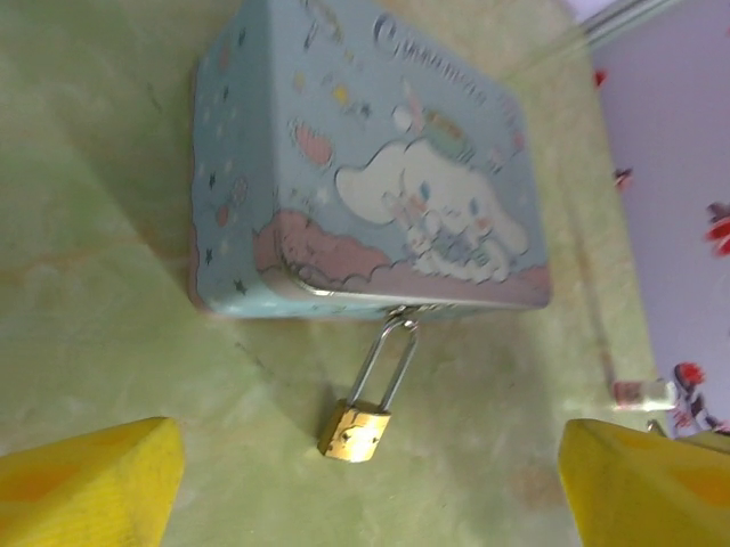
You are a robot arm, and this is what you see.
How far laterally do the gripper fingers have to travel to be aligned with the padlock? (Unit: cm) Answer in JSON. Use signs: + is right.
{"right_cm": -0.8}
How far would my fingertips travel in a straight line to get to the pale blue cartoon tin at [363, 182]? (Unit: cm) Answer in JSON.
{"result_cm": 9.1}
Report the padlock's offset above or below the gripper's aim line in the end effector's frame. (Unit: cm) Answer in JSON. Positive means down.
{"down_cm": 9.1}
